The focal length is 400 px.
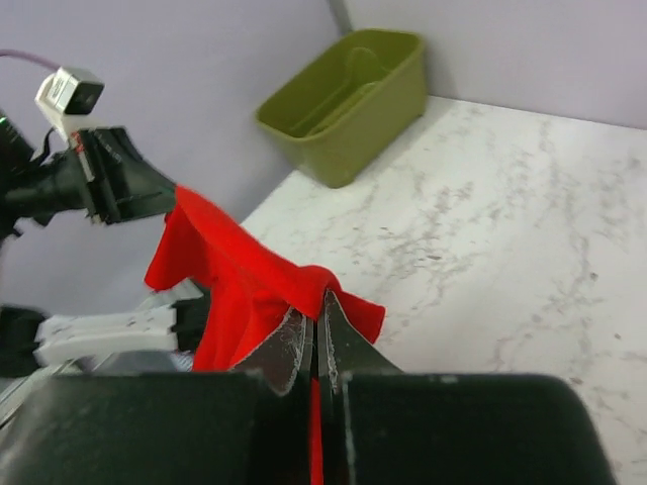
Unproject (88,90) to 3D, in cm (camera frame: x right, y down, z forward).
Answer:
(-23.2, -15.2, 38.8)

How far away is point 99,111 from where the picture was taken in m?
0.74

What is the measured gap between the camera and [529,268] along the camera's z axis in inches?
24.59

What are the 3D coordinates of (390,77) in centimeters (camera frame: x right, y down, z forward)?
(14.1, -34.1, 80.6)

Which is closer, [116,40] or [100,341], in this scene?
[100,341]

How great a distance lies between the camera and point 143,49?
2.461 feet

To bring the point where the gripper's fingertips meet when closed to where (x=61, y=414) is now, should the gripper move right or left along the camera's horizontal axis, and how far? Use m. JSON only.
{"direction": "left", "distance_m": 0.020}

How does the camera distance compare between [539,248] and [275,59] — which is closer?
[539,248]

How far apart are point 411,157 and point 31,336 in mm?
777

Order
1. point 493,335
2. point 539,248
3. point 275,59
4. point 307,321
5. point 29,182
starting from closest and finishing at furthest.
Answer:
1. point 307,321
2. point 29,182
3. point 493,335
4. point 539,248
5. point 275,59

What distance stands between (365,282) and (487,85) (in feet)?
1.70

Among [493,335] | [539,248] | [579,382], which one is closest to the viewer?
[579,382]

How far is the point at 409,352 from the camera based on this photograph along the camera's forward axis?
2.042 feet

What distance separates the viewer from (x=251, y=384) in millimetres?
37

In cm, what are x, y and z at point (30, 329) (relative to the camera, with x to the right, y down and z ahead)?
(-43.8, 13.0, 58.8)

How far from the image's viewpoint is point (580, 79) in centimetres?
70.7

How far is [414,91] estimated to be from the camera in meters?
0.88

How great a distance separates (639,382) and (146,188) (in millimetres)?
628

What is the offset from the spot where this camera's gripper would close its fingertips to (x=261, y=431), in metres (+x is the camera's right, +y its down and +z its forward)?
(-0.005, -0.001, -0.107)

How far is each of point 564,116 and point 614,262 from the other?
13.76 inches

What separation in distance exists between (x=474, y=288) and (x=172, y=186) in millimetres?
484

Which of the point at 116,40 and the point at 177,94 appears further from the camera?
the point at 177,94

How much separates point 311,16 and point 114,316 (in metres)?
0.81

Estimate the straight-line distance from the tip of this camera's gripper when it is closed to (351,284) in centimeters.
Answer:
60.1

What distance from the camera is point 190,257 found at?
0.29 metres

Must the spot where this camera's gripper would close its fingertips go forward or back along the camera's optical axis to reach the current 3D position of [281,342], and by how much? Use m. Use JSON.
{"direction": "back", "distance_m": 0.055}

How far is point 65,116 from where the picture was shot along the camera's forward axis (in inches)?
15.09
